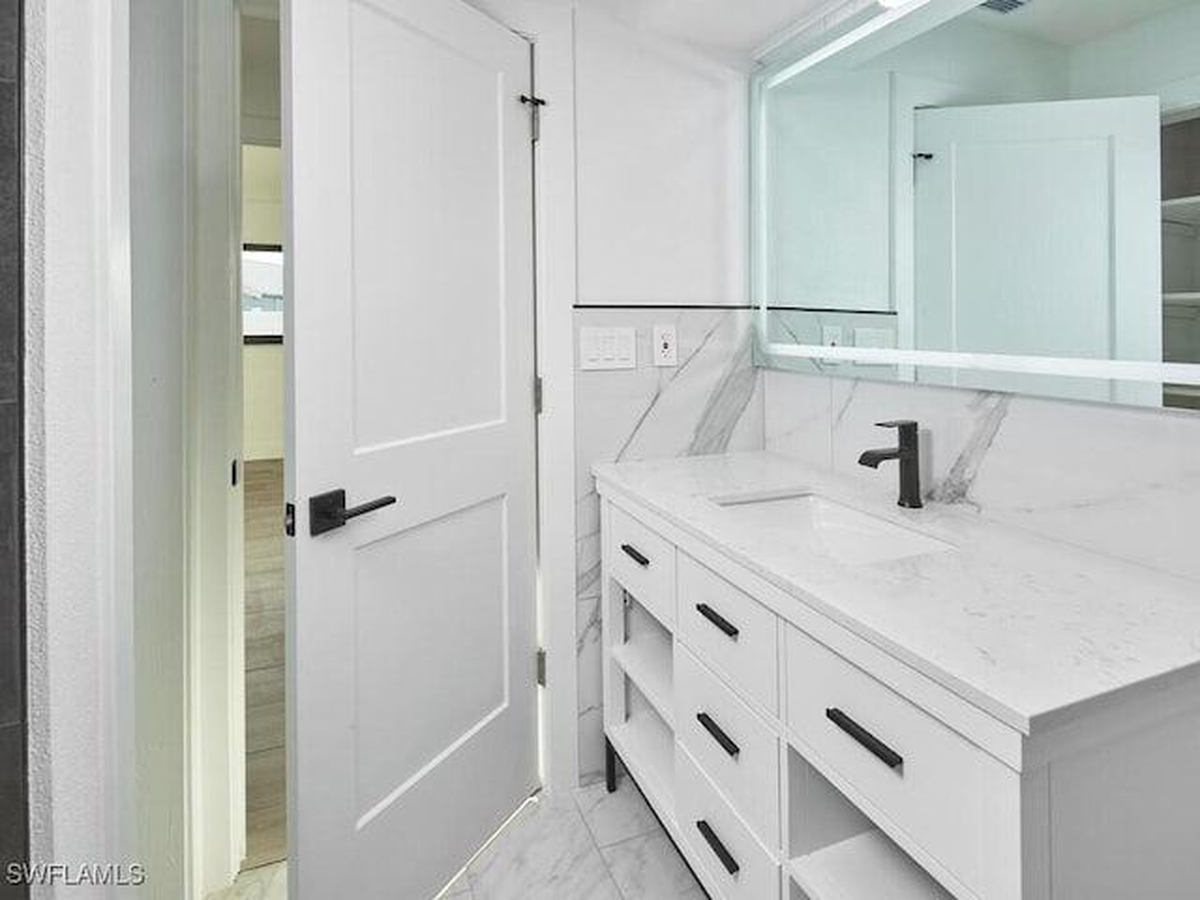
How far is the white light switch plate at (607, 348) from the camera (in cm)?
187.5
